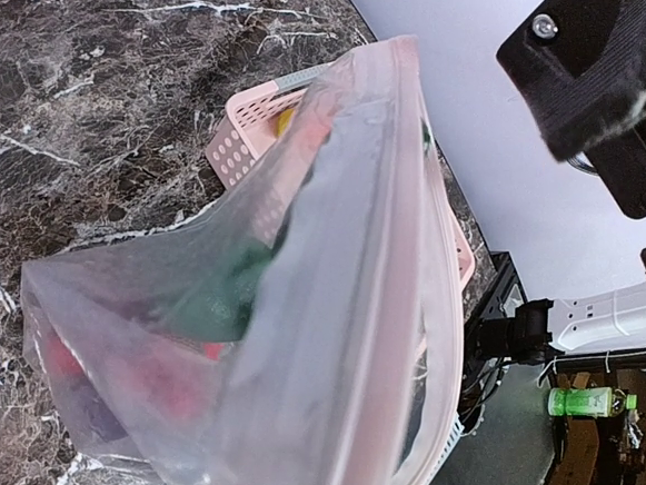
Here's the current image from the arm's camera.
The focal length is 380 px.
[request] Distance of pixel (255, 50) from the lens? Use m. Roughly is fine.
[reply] 0.42
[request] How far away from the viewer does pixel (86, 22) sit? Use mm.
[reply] 297
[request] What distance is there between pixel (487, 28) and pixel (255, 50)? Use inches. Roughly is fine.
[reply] 15
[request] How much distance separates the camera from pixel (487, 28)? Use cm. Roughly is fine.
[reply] 53
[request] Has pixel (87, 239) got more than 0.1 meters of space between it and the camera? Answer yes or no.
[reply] yes
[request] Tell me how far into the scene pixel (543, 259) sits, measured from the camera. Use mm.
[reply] 666
